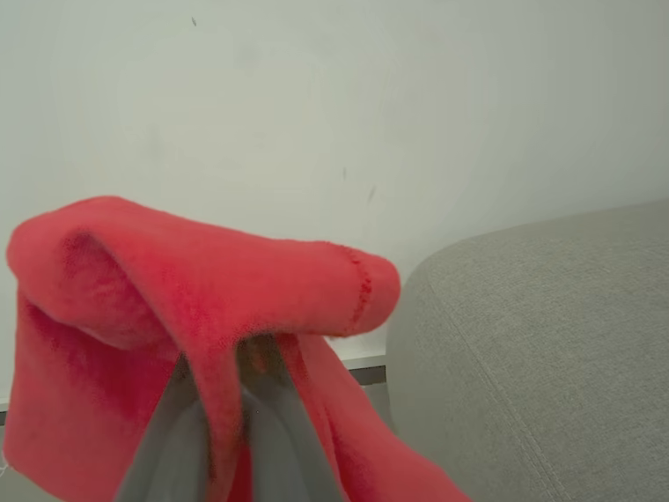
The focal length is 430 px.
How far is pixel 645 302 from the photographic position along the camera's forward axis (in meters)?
0.340

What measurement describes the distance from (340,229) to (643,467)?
433mm

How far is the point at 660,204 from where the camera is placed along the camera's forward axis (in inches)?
18.81

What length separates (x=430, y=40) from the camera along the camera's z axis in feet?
1.752

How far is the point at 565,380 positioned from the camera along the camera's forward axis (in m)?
0.303

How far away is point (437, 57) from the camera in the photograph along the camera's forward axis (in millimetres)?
542

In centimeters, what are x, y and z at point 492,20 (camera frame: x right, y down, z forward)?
(16.9, -25.0, 53.3)

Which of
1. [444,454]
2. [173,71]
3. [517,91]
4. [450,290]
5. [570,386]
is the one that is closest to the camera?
[570,386]

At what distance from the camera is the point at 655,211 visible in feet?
1.509

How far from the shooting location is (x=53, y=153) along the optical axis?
521mm

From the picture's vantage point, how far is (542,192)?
2.066ft

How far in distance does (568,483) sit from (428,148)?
42.2 cm

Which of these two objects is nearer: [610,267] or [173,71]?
[610,267]

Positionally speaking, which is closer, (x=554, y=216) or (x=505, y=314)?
(x=505, y=314)

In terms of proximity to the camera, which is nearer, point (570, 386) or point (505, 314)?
point (570, 386)

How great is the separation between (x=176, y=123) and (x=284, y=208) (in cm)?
17.7

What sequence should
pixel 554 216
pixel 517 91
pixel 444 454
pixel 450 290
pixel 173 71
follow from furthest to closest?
pixel 554 216, pixel 517 91, pixel 173 71, pixel 450 290, pixel 444 454

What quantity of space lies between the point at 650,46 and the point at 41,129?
2.404 feet

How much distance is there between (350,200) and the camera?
1.975ft

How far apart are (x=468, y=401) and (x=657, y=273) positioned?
0.563ft

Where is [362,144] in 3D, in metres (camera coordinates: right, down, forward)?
(0.032, -0.132, 0.574)

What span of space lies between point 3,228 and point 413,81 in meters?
0.593

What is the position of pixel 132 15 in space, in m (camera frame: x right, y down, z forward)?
(-0.227, -0.269, 0.476)
